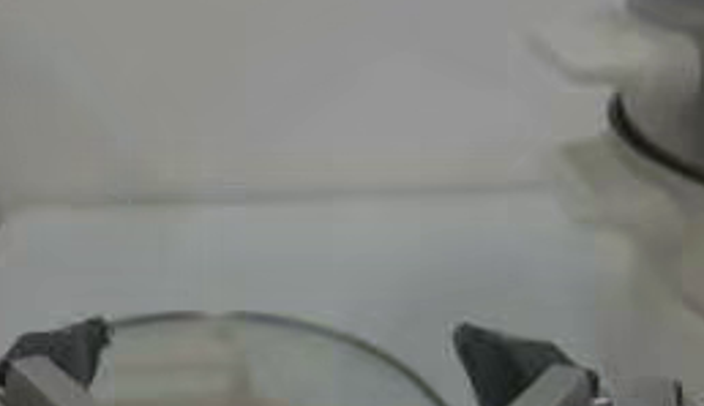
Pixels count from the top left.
Does the spot at (42,85) sit beyond the 1.4 m mark from the camera?
[a] No [b] Yes

a

what is distance of the spot at (536,140) to the camera
[a] 1.519 m [b] 0.712 m

b

Depth comparison between the spot at (628,50) and the spot at (306,145): which is farther?
[a] the spot at (628,50) [b] the spot at (306,145)

b

how far away is the spot at (72,243) from the camera in this shot
[a] 0.327 m [b] 0.664 m

b

distance from camera to the spot at (353,260)?
[a] 1.358 m [b] 0.287 m [c] 0.624 m

c

What's the length of the vector from the spot at (72,243) to the spot at (536,140)?
[a] 0.363 m [b] 0.182 m

a

How far is the spot at (628,50) located from the spot at (36,238)?
[a] 0.048 m [b] 0.223 m [c] 0.104 m [d] 0.480 m

d

Distance from the spot at (42,85) to the spot at (353,260)?
[a] 0.291 m [b] 0.033 m [c] 0.140 m [d] 0.068 m

a

